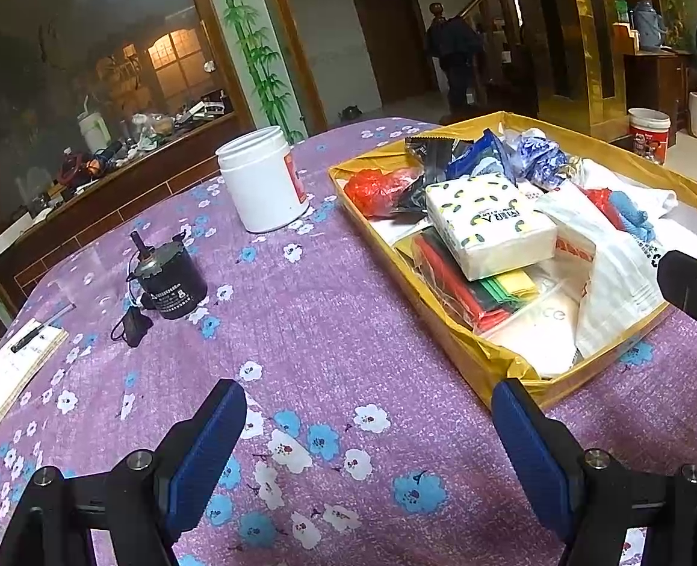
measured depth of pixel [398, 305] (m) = 0.250
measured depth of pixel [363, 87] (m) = 4.321
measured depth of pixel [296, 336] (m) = 0.257
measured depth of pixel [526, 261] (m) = 0.176
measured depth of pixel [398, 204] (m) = 0.316
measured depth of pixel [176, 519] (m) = 0.060
